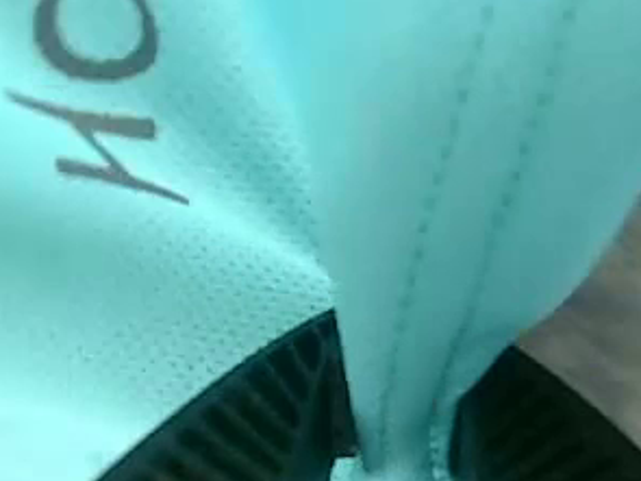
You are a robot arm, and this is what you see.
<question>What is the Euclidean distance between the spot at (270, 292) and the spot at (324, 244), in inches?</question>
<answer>0.6 in</answer>
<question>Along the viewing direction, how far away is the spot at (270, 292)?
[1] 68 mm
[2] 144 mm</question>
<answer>2</answer>
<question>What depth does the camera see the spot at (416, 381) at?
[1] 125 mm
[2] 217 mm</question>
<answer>1</answer>
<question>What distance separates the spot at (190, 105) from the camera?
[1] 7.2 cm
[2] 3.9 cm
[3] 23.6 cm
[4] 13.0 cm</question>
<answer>4</answer>
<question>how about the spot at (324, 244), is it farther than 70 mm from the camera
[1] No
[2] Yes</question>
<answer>2</answer>
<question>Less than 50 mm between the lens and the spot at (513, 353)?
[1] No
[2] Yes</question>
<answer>1</answer>
